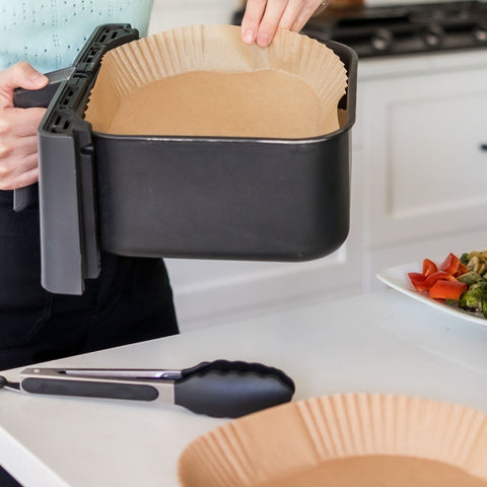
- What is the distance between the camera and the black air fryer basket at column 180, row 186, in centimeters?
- Its depth is about 117.7 cm.
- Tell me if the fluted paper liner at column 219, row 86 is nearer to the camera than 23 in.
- No.
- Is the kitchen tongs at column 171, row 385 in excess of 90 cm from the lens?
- Yes.
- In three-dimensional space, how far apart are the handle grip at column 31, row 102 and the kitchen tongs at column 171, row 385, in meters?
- About 0.314 m, straight-line.
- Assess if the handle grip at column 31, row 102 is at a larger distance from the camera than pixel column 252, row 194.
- Yes.
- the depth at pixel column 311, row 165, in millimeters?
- Looks like 1168 mm.
